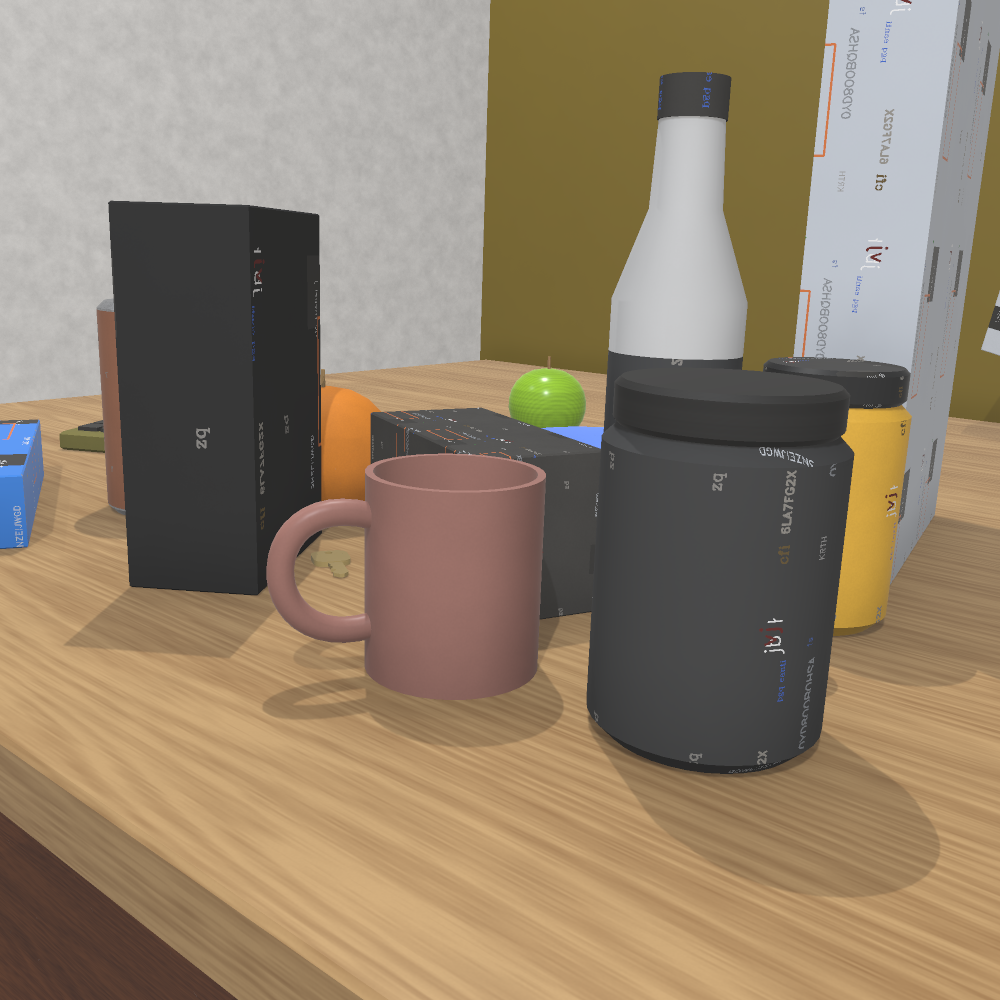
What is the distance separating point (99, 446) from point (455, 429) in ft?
1.288

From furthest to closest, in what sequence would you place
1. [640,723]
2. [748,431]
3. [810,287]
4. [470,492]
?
[810,287]
[470,492]
[640,723]
[748,431]

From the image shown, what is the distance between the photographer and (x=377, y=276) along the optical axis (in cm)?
429.2

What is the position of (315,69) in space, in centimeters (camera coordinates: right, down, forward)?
(-71.1, -165.9, 394.4)

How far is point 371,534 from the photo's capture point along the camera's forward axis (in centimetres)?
37.1

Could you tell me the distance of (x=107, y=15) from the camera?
3472 millimetres

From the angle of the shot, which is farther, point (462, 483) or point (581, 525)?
point (581, 525)

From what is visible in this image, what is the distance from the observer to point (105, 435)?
0.590 meters

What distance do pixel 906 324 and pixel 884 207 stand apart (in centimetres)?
5.3

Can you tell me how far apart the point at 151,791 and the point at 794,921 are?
0.598ft

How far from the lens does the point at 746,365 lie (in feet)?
4.032

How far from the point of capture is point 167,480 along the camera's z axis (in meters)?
0.459

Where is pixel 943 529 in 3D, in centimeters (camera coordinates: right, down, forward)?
(27.2, 1.8, 62.7)

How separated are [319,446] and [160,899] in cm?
31.0

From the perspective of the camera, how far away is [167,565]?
18.46 inches

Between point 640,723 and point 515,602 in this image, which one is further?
point 515,602

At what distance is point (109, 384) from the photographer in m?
0.575
